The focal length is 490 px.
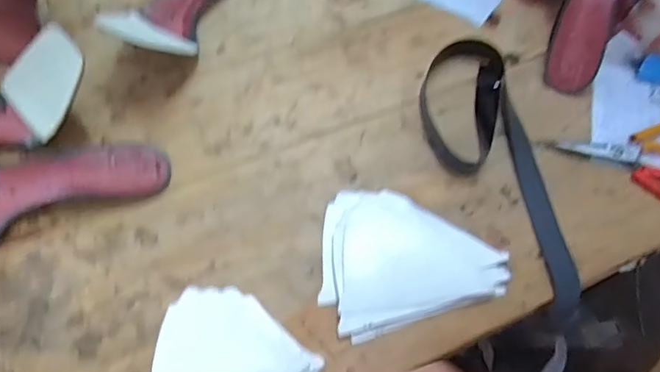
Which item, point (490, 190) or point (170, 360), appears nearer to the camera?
point (170, 360)

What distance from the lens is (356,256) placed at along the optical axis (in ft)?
1.38

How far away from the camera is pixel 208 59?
53.6 centimetres

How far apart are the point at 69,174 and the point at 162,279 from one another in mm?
138

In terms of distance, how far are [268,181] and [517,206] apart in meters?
0.24

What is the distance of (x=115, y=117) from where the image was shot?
1.620 feet

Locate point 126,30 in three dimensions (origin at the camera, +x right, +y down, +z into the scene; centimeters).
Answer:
(-21.1, -16.0, 51.5)

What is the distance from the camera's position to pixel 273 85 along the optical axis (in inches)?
20.71

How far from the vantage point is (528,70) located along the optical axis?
55.3cm

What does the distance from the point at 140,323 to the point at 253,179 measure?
163mm

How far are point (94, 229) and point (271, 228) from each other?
0.516 feet

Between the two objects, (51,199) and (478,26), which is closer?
(51,199)

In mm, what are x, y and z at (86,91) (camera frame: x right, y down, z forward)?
(-252, -97, 510)

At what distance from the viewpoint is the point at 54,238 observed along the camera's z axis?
0.42 m

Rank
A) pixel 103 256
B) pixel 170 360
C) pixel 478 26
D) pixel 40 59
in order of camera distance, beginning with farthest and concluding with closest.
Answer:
pixel 478 26 > pixel 40 59 > pixel 103 256 > pixel 170 360

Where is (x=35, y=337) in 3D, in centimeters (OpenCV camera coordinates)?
(-23.6, 12.2, 38.2)

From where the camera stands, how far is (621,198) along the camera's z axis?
1.557 feet

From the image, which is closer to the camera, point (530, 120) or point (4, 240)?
point (4, 240)

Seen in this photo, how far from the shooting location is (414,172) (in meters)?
0.47

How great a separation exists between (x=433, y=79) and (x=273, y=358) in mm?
337

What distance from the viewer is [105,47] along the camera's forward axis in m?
0.54

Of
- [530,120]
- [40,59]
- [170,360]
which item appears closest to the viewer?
[170,360]

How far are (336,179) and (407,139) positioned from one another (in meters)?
0.09
